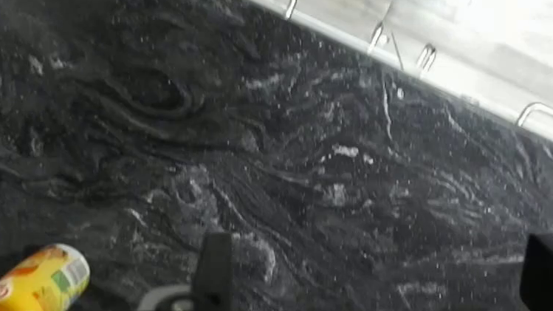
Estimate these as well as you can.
I need to know which of the spot at (280, 123) and the spot at (138, 288) is farther from the camera. Answer: The spot at (138, 288)
Camera-to-spot at (257, 260) range? (in inches) Answer: 23.7 inches
From where this photo was taken, how far away is the spot at (11, 171)? (in inches) Answer: 25.0 inches
For this image, determine the depth of the spot at (147, 131). (in inches) Answer: 23.1 inches
